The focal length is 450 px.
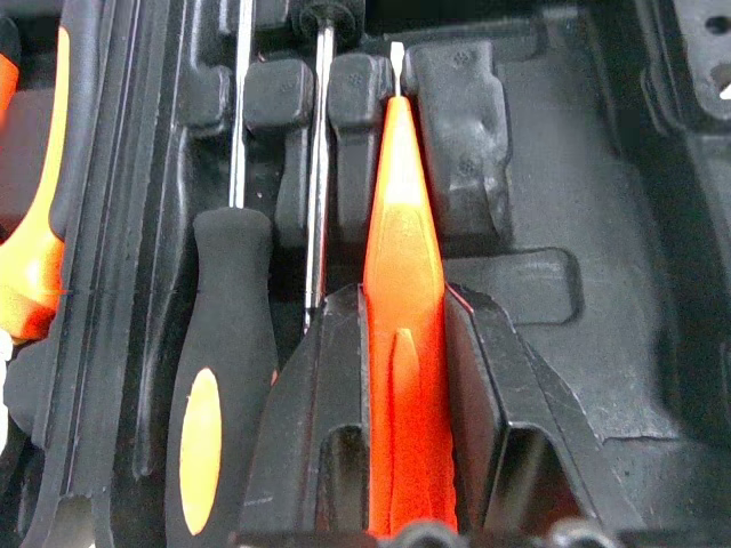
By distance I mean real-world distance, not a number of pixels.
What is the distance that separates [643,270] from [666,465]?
0.042 meters

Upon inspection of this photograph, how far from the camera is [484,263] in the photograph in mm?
109

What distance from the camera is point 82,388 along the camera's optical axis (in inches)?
3.56

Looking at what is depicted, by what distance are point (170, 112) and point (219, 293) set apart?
4.8 cm

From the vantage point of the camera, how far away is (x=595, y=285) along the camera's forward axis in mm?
104

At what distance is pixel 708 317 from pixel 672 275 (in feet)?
0.041

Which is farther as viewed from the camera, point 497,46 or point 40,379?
point 497,46

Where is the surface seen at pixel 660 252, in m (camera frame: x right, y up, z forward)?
(0.067, 0.005, 0.101)

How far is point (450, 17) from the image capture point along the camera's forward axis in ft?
0.407

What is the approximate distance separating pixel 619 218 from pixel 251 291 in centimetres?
8.7

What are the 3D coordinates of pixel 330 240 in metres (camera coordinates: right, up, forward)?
(-0.008, 0.008, 0.104)

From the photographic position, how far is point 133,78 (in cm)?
10.7

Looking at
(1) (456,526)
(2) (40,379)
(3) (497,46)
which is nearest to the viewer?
(1) (456,526)

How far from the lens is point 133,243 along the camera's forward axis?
0.316 feet

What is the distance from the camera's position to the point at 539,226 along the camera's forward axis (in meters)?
0.109

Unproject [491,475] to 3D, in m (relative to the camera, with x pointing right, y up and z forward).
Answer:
(0.018, -0.028, 0.064)

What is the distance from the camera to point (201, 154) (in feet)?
0.364

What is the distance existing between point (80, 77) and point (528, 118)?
11.4 cm

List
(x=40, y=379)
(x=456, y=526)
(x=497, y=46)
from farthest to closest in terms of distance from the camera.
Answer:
(x=497, y=46) → (x=40, y=379) → (x=456, y=526)

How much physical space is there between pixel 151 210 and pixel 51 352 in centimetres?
3.6

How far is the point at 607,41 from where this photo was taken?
111mm

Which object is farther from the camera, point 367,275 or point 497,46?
point 497,46

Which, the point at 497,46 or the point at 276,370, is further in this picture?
the point at 497,46
